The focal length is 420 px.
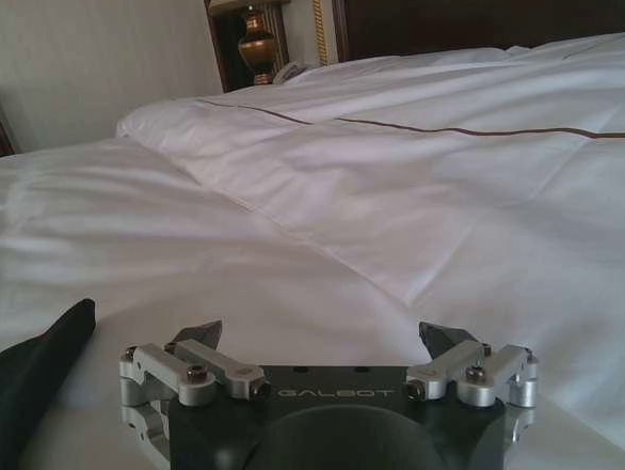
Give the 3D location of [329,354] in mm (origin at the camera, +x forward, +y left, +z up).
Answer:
(222, -9, -63)

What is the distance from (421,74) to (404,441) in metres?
0.73

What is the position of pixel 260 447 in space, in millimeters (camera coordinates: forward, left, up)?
(97, 12, -49)

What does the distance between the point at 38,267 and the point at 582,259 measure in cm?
45.3

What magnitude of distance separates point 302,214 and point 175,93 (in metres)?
3.26

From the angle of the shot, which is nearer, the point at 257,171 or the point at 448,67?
the point at 257,171

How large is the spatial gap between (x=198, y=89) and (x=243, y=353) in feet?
11.42

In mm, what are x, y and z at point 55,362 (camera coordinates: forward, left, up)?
(225, 141, -70)

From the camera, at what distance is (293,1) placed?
2223 mm

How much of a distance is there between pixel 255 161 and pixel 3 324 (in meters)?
0.31

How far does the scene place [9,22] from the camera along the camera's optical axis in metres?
2.63

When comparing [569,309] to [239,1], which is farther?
[239,1]

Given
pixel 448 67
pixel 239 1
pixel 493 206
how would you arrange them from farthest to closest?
pixel 239 1, pixel 448 67, pixel 493 206

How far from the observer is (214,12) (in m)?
2.15

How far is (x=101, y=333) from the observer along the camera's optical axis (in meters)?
0.27

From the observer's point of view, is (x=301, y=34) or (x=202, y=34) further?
(x=202, y=34)

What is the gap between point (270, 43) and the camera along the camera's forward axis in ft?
7.29

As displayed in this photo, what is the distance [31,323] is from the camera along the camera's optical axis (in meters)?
0.32

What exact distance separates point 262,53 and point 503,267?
2.27 metres

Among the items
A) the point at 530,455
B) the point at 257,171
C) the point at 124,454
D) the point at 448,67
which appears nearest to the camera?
the point at 530,455

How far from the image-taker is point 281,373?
13.2 cm

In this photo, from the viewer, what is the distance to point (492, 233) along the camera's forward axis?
242 millimetres

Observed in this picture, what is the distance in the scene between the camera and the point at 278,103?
759 millimetres
